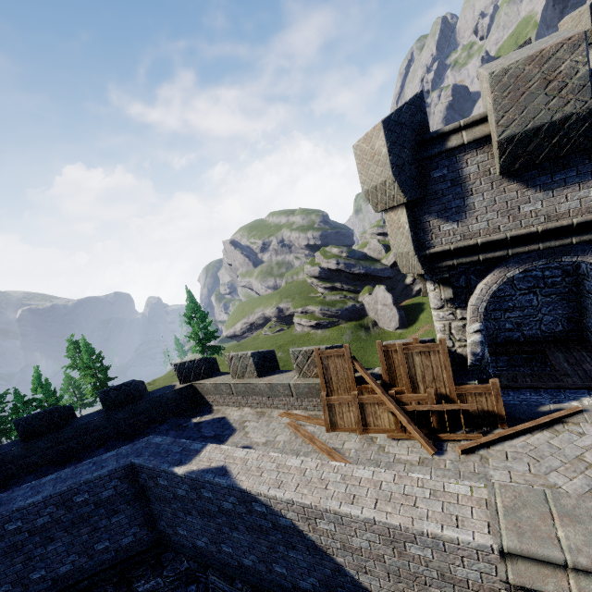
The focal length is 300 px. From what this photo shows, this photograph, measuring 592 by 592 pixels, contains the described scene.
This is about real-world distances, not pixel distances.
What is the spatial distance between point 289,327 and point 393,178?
62320 millimetres

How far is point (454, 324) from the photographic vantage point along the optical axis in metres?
7.71

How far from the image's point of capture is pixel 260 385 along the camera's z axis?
34.6ft

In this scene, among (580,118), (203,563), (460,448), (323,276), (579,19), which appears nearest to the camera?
(580,118)

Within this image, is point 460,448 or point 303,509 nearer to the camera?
point 303,509

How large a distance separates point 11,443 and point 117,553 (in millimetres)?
6837

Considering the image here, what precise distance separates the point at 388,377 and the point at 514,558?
14.7 ft

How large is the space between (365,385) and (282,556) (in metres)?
4.31

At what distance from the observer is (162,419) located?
12109 millimetres

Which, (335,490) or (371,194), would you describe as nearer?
(335,490)

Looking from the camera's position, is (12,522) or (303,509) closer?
(303,509)

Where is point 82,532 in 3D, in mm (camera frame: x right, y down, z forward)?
(-5585, 6191, 7754)

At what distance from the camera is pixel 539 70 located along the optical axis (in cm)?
507

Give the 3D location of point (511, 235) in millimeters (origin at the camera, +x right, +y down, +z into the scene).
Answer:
(4535, -1272, 6215)

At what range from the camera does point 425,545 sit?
428 centimetres

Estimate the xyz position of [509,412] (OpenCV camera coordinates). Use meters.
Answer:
(5.30, 2.88, 7.35)

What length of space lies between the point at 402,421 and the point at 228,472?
168 inches

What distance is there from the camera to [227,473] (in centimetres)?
643

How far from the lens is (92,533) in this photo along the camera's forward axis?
308 inches

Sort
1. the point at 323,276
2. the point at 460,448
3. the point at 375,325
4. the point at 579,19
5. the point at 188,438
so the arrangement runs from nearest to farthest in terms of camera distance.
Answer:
the point at 460,448 → the point at 188,438 → the point at 579,19 → the point at 375,325 → the point at 323,276

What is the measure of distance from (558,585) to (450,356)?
4924mm

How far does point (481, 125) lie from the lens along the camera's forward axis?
6055 mm

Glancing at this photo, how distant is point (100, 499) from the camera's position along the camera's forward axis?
7.80 metres
